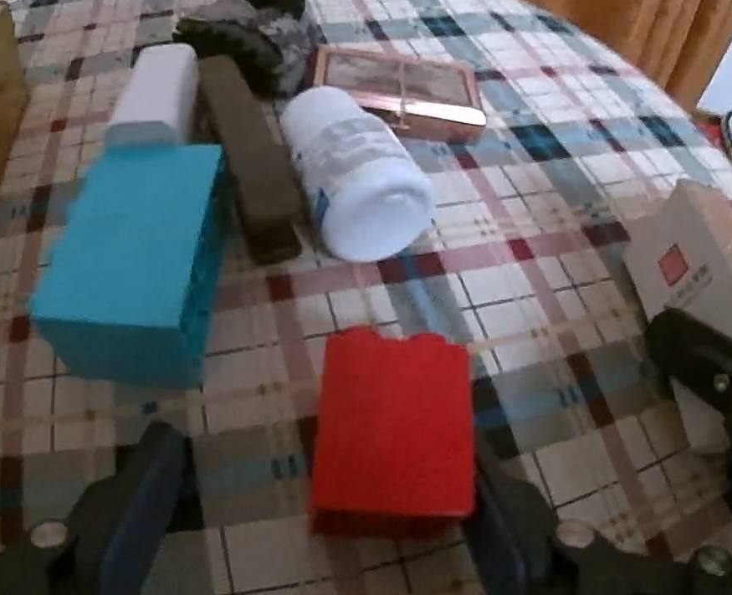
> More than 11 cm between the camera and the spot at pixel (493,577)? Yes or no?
no
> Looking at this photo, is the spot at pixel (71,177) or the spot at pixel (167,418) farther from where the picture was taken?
the spot at pixel (71,177)
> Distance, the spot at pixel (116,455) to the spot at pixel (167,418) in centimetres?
1.7 cm
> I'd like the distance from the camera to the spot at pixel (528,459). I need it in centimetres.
12.7 cm
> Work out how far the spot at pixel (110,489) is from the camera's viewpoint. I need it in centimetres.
8.1 cm
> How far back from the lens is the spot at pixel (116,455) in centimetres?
11.5 cm
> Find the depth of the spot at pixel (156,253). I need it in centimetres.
11.6 cm
